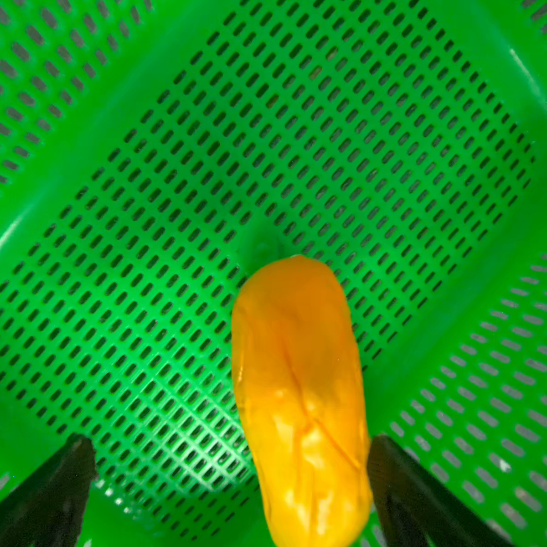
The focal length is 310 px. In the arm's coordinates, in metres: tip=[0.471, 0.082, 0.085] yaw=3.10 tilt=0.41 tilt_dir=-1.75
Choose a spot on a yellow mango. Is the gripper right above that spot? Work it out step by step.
Yellow mango: pixel (296, 371)
Where the gripper would land: (235, 412)
Error right in the image ≈ 0.022 m
Error up in the image ≈ 0.017 m
Image right, in the arm's axes = (cos(yaw), sin(yaw)) = (cos(3.10), sin(3.10)) = (-0.999, 0.042)
Image up, in the arm's axes = (-sin(yaw), cos(yaw)) = (-0.042, -0.999)
Move = error right × image right + error up × image up = 0.022 × (-0.999, 0.042) + 0.017 × (-0.042, -0.999) = (-0.023, -0.016) m
New position = tip + move = (0.471, 0.082) + (-0.023, -0.016) = (0.448, 0.066) m
Length of the move = √((-0.023)² + (-0.016)²) = 0.028 m
Lined up (within 0.02 m)? 0.028 ≥ 0.02, so no
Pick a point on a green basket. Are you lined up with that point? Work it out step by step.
Green basket: pixel (71, 162)
Where the gripper would land: (235, 412)
Error right in the image ≈ -0.075 m
Error up in the image ≈ 0.097 m
Image right, in the arm's axes = (cos(yaw), sin(yaw)) = (cos(3.10), sin(3.10)) = (-0.999, 0.042)
Image up, in the arm's axes = (-sin(yaw), cos(yaw)) = (-0.042, -0.999)
Move = error right × image right + error up × image up = -0.075 × (-0.999, 0.042) + 0.097 × (-0.042, -0.999) = (0.071, -0.100) m
New position = tip + move = (0.471, 0.082) + (0.071, -0.100) = (0.542, -0.018) m
Length of the move = √(0.071² + (-0.100)²) = 0.123 m
Lined up (within 0.02 m)? 0.123 ≥ 0.02, so no
